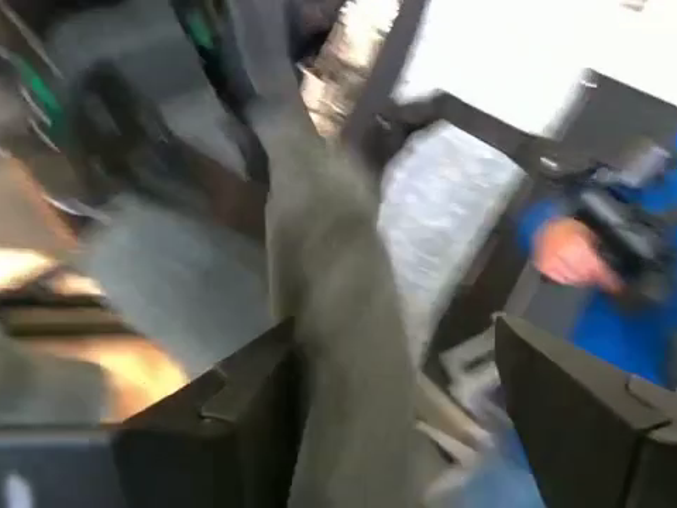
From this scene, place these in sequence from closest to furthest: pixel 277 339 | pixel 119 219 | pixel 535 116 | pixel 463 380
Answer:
pixel 277 339, pixel 119 219, pixel 463 380, pixel 535 116

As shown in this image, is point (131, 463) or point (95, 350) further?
point (95, 350)

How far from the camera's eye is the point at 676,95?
1879mm

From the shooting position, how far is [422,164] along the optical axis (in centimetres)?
252.5

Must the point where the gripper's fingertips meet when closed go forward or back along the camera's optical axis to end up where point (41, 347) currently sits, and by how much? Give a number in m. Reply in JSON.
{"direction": "forward", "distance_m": 0.448}

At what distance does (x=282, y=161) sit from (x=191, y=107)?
0.029 metres

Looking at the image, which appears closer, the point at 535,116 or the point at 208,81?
the point at 208,81

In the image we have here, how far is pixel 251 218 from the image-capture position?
130 millimetres

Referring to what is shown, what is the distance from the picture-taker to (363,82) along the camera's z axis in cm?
246.8

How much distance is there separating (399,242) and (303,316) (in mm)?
2526

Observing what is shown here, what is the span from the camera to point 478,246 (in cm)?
231.1

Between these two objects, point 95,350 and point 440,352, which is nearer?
point 95,350

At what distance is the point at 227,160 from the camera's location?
4.82 inches

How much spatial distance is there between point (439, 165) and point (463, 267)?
573 millimetres

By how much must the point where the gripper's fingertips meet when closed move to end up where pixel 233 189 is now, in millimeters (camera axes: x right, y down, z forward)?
(-47, -37, 18)

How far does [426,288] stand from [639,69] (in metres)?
1.433

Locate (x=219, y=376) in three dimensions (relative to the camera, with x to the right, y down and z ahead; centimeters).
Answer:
(-1.9, 1.9, 7.4)

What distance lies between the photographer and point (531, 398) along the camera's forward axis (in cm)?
8.5

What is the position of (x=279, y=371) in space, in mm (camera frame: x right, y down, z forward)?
(-10, 20, 79)

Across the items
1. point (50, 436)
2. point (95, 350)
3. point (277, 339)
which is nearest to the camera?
point (50, 436)

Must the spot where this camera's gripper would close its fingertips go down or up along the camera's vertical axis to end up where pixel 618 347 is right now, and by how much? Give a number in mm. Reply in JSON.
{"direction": "down", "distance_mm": 117}

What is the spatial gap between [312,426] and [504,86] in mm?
2418

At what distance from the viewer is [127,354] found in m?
0.608

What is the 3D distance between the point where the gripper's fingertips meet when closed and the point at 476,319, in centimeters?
226.4

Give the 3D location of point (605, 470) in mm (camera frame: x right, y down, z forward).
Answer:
(39, 32, 63)

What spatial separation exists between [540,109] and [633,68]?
41.7 cm

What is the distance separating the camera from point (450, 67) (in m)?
2.336
